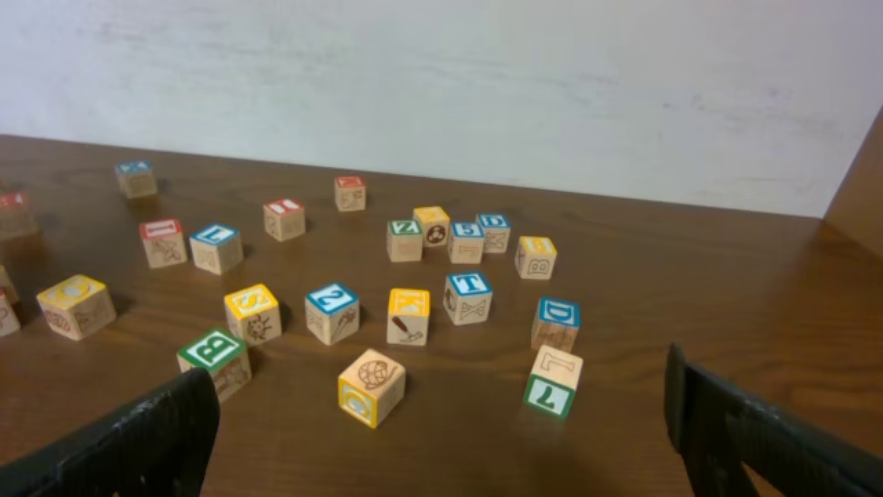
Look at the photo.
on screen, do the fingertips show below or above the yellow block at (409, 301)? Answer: Below
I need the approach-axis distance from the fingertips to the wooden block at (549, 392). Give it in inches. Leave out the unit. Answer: 6.1
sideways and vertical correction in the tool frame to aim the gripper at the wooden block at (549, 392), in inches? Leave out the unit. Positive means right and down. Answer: [2.8, 5.4]
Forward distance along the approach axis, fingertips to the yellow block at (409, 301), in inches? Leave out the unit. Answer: 8.5
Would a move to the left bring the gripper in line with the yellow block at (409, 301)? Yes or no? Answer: Yes
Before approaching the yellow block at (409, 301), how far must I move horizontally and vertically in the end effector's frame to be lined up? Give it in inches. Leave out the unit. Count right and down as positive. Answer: [-0.9, 4.2]
